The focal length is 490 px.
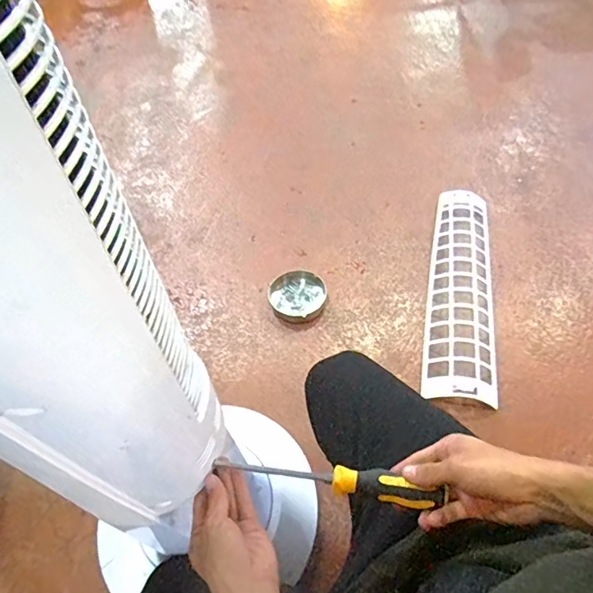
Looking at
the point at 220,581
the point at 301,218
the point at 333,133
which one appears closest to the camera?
the point at 220,581

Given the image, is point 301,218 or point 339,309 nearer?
point 339,309

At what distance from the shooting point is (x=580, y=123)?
134.3cm

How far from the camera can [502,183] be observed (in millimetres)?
1228

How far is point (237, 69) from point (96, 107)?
18.21 inches

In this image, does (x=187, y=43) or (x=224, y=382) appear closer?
(x=224, y=382)

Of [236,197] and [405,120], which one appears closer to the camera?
[236,197]

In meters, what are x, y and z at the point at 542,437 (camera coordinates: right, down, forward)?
(0.425, 0.243, 0.839)

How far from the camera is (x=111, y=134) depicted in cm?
141.3

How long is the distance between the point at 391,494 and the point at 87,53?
179.9 cm

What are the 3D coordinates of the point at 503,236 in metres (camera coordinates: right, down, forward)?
(0.468, -0.135, 1.100)

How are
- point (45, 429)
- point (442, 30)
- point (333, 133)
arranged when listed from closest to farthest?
point (45, 429) < point (333, 133) < point (442, 30)

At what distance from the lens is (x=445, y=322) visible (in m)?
0.953

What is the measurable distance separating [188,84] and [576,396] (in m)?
1.386

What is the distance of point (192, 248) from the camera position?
114.0cm

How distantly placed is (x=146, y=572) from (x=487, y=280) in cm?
81.2

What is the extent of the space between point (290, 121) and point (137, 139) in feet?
1.457

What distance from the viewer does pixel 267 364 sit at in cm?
94.7

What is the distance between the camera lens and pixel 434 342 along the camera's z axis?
93.4cm

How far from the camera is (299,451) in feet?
2.675

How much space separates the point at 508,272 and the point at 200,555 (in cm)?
85.9

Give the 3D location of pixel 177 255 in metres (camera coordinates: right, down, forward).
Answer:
(-0.276, -0.095, 1.128)

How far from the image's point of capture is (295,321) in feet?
3.237
